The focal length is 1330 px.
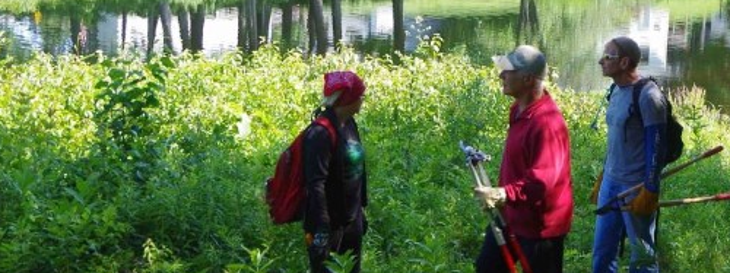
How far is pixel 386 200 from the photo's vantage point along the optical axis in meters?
8.40

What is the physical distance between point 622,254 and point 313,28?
883 inches

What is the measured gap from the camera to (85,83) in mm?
11784

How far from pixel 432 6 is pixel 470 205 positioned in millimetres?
25987

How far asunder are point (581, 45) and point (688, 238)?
66.5ft

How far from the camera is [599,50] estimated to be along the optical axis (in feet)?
89.1

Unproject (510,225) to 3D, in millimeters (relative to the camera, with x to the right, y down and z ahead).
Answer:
(627, 386, 5726)

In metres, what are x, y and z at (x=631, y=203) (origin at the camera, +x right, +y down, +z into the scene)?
(1.24, 0.32, 6.11)

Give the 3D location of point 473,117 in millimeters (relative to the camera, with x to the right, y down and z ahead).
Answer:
(973, -168, 11878)

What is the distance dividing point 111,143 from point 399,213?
182 cm

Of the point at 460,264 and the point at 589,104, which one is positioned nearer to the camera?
the point at 460,264

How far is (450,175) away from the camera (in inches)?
377

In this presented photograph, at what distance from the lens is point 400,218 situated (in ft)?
26.5

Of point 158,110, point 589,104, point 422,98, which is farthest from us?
point 589,104

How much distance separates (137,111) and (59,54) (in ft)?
48.6

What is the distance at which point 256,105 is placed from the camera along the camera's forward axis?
11.6m

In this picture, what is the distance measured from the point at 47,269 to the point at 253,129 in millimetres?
4082

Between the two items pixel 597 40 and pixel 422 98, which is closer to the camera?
pixel 422 98

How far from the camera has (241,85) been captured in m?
12.3

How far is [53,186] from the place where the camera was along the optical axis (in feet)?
24.7

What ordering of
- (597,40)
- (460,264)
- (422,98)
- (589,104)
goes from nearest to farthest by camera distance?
(460,264), (422,98), (589,104), (597,40)

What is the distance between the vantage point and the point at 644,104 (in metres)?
6.13

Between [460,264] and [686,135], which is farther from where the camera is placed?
[686,135]
